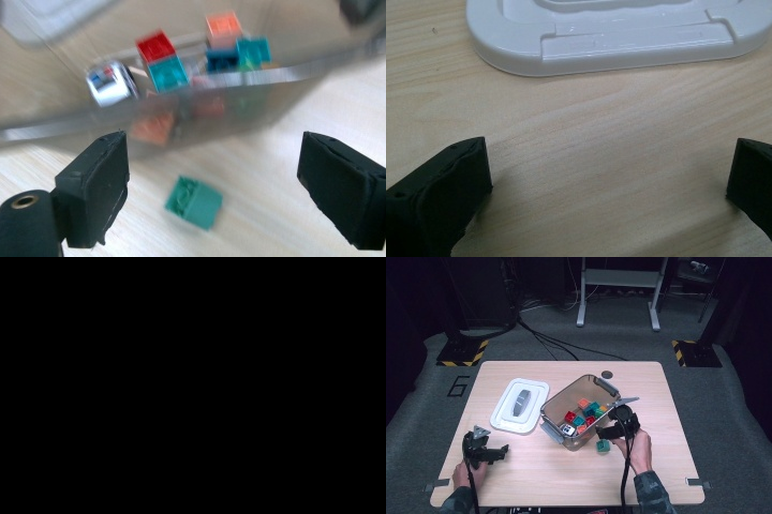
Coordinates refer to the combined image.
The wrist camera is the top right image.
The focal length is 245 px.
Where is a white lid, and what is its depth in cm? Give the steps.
Location: (614, 34)
Edge pixels: (473, 38), (765, 38)
Span in pixels = 765 − 473 = 292 px
Real span ≈ 14.5 cm
Distance = focal length × real span ÷ span in pixels = 245 × 14.5 ÷ 292 = 12.2 cm
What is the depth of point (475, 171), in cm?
7.7
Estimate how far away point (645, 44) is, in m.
0.116
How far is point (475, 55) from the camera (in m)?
0.127
